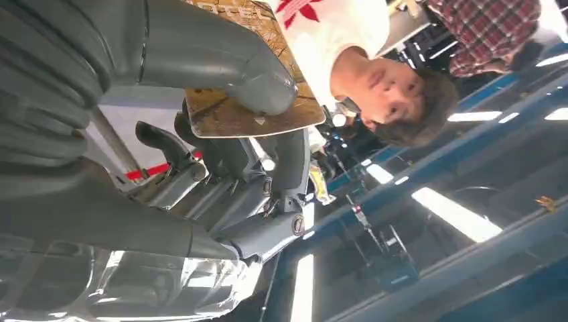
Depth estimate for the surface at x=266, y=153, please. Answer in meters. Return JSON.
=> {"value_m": 2.03}
